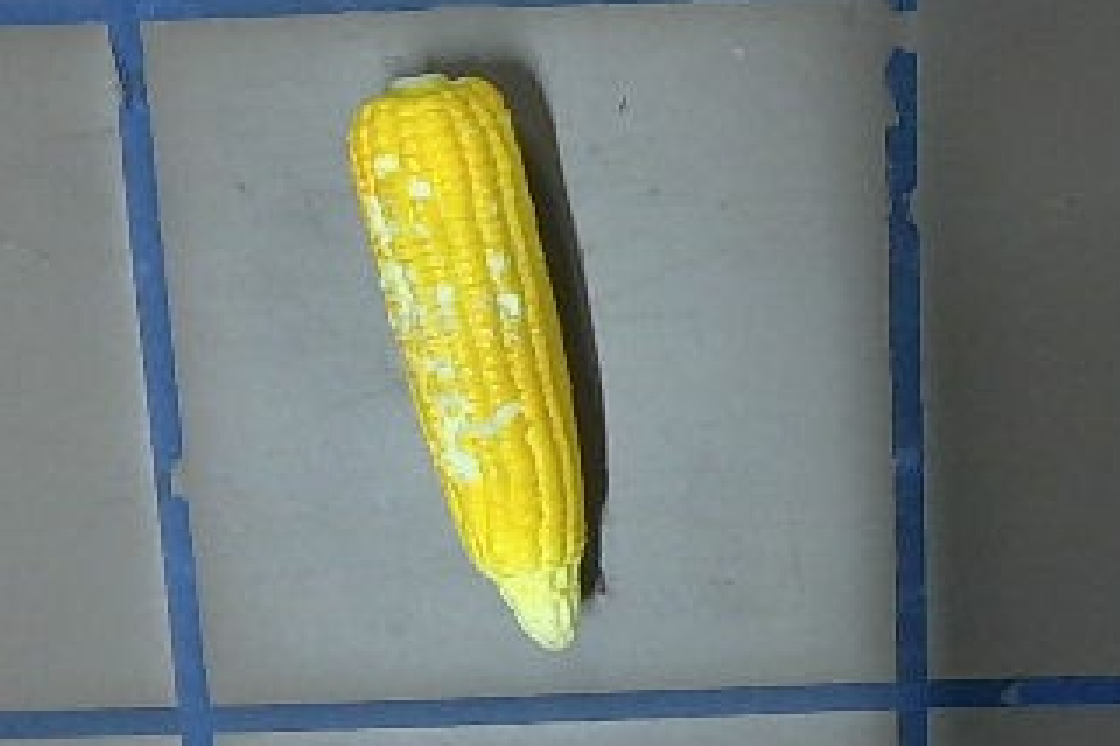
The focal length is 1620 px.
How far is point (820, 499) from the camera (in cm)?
52.9
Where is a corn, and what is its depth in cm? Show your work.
Location: (439, 169)
Opposite edges: (414, 77), (557, 648)
Size in pixels = √((557 − 414)² + (648 − 77)²) = 589 px
Physical size ≈ 18.3 cm
Depth = focal length × physical size / size in pixels = 1620 × 18.3 / 589 = 50.3 cm
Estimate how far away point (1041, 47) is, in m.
0.502
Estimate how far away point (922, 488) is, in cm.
52.8
